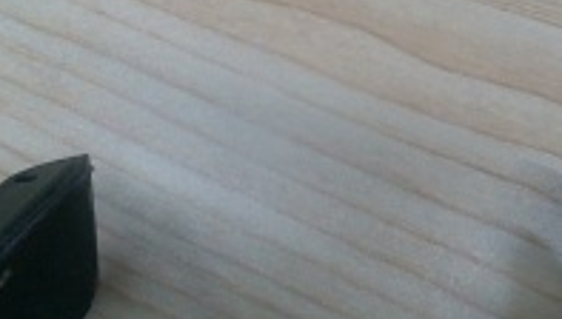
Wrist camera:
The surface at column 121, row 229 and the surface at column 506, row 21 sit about 92mm from each other.
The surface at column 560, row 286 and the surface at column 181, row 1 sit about 96mm from each other.
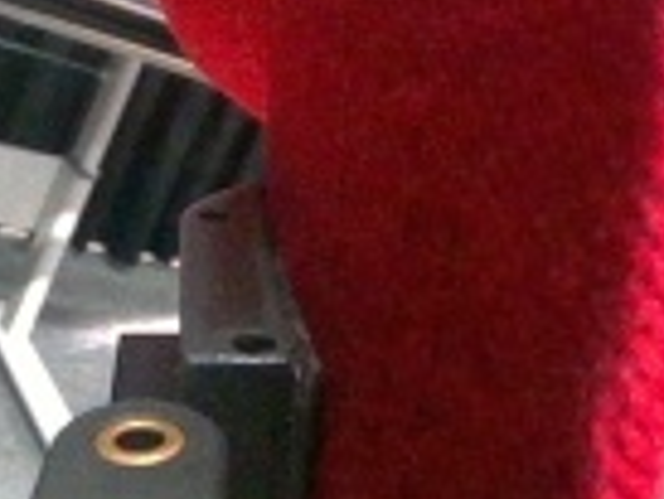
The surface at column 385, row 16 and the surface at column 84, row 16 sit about 1068mm from each other.
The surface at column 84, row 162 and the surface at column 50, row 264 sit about 213mm from each other.
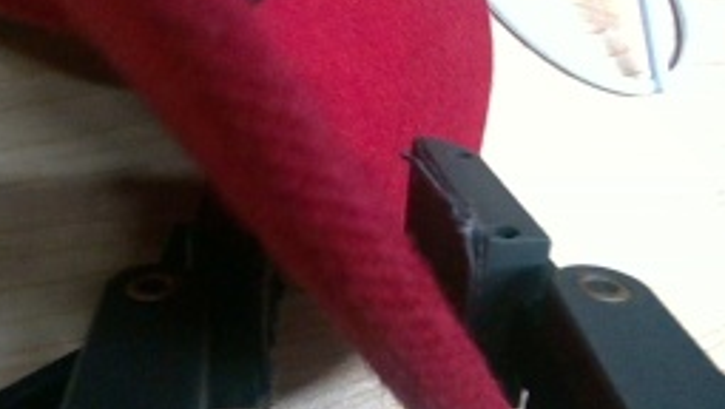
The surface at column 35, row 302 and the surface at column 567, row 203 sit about 148mm from each other.
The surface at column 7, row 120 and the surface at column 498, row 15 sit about 153mm from each other.
